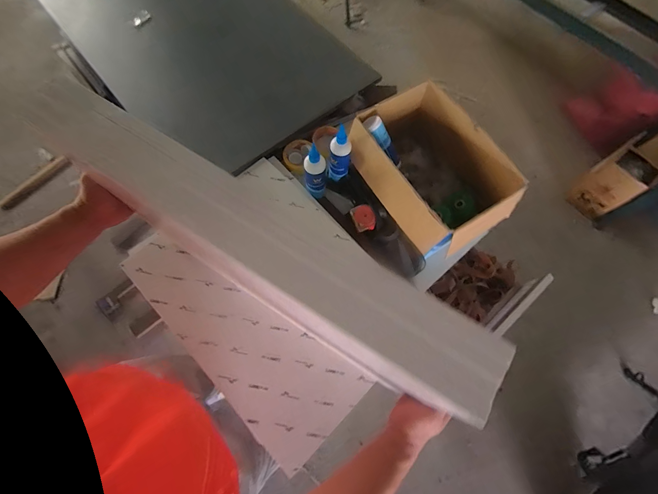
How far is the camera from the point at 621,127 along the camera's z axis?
68.57 inches

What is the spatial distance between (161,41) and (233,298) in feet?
3.490

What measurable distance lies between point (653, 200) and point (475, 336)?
77.46 inches

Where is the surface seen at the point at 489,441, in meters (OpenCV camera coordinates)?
(0.703, 0.854, 1.310)

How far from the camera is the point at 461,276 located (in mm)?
999

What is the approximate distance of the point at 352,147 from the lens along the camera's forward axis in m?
0.774

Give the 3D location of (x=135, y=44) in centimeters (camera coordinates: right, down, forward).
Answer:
(-71.8, -75.0, 114.7)

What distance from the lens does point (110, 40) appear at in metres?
1.167

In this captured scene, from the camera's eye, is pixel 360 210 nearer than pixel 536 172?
Yes

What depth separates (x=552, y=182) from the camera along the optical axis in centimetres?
192.1

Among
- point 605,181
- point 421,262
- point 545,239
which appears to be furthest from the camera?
point 545,239

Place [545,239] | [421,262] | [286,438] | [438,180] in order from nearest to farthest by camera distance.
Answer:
[286,438] → [421,262] → [438,180] → [545,239]

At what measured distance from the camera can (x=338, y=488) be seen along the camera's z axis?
1.306ft

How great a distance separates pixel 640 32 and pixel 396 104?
5.306 ft

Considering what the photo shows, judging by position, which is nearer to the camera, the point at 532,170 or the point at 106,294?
the point at 106,294

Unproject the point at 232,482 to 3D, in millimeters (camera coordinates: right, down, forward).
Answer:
(-181, 442, 567)

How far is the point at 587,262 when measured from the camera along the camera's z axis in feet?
6.089

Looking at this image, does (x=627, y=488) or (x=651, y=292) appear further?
(x=651, y=292)

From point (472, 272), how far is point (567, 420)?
1.056 m

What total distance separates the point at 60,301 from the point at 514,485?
2.423m

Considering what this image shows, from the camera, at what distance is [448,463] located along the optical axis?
4.368 ft

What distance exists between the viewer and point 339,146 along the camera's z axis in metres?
0.745

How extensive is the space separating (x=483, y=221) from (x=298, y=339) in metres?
0.489
